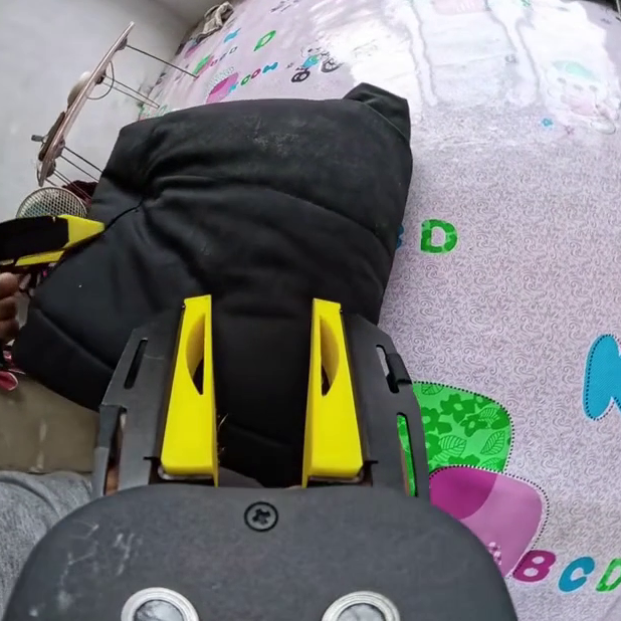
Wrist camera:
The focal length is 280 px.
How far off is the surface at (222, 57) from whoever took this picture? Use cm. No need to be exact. 136 centimetres
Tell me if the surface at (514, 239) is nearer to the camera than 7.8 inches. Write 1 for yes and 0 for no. 0
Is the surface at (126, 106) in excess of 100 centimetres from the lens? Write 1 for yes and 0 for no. 1
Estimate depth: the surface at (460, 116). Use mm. 513 millimetres
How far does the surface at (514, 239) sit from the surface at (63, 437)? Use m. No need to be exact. 3.76 metres
